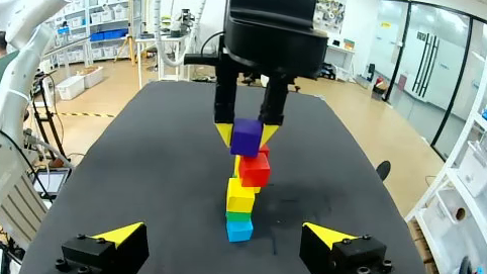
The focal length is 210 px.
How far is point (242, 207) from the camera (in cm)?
25.4
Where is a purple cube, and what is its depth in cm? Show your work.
Pixel: (246, 135)
Edge pixels: (243, 156), (249, 119)
Span in the image = sqrt((249 - 243)^2 + (156 - 119)^2) = 37 px
True span ≈ 4.2 cm
Depth = focal length * true span / span in the image = 210 * 4.2 / 37 = 23.8 cm
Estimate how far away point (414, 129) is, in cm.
265.9
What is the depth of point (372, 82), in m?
3.92
